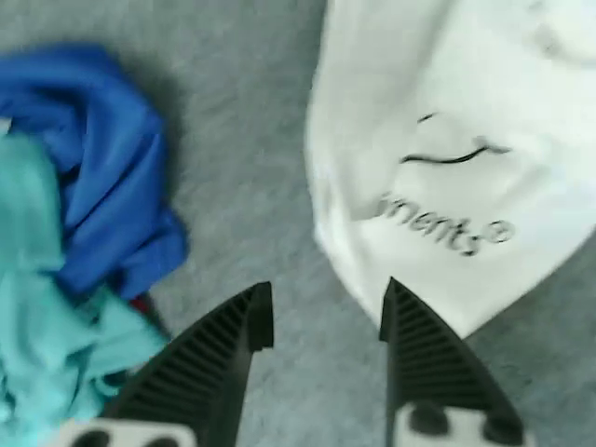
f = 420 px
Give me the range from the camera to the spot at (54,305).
About 19.6 cm.
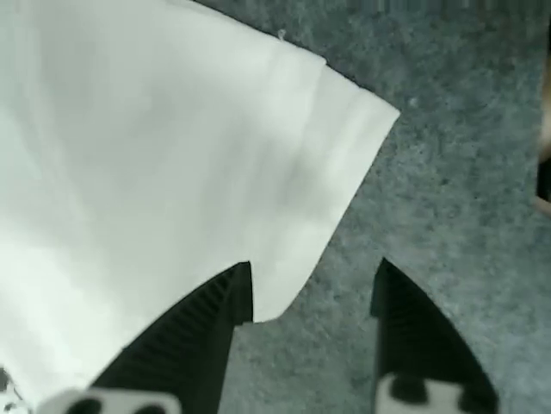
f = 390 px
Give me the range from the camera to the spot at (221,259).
About 16.9 cm.
